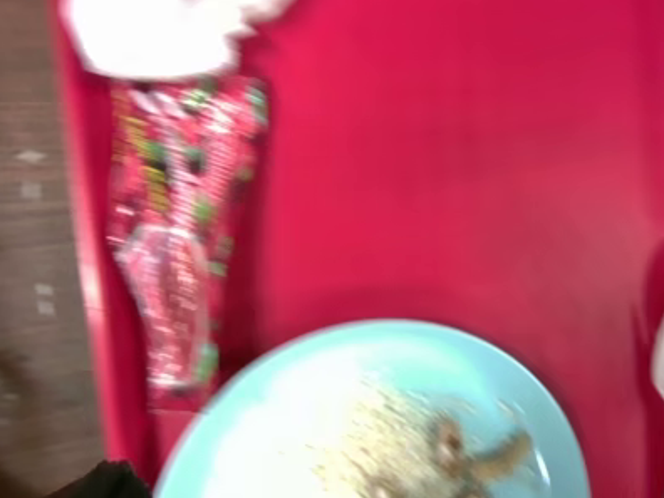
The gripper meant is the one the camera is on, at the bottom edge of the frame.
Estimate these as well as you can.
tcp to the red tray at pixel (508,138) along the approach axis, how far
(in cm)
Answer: About 18.6 centimeters
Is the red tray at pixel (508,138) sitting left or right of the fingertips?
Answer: Right
